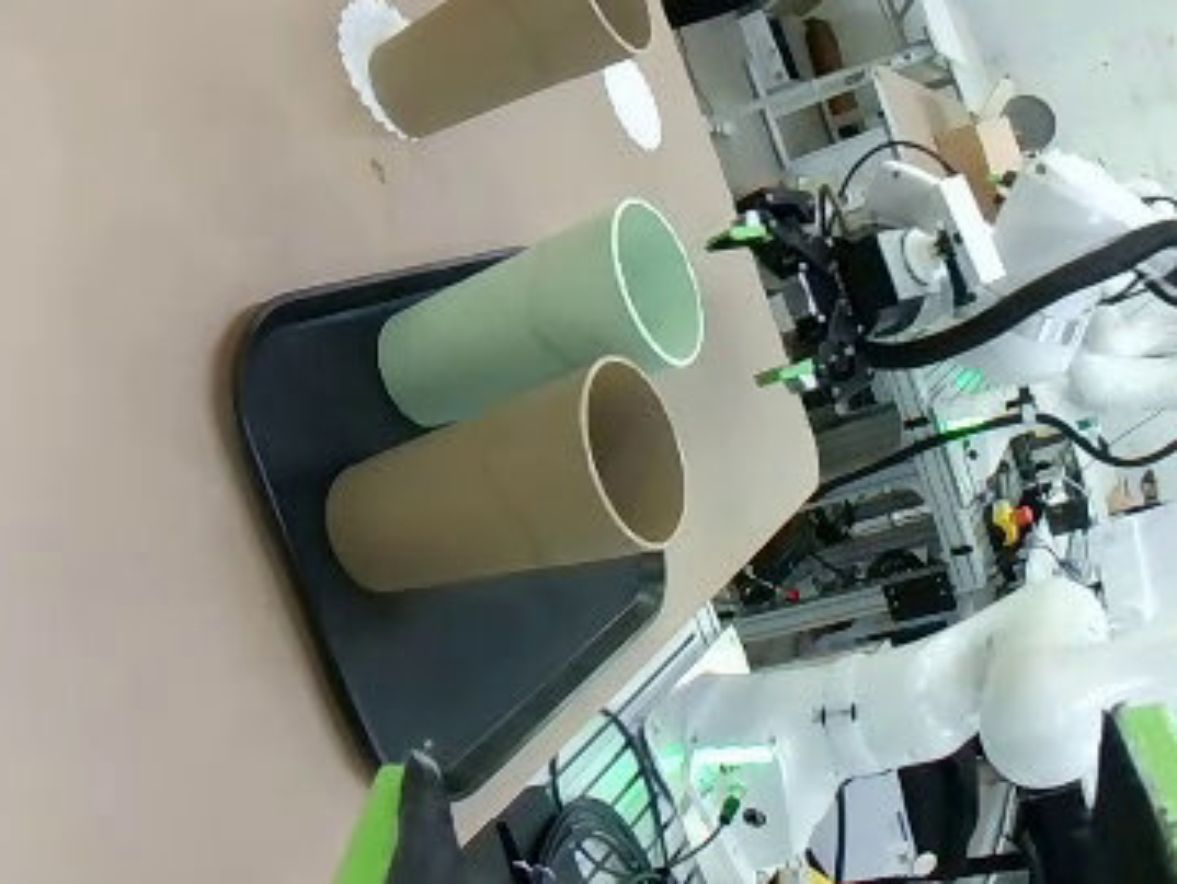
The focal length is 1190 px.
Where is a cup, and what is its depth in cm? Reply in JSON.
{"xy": [573, 474], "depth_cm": 48.4}
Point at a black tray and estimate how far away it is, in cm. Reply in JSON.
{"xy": [448, 672], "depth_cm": 61.0}
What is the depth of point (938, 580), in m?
2.668
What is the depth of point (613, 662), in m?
0.743
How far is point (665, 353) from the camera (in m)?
0.585
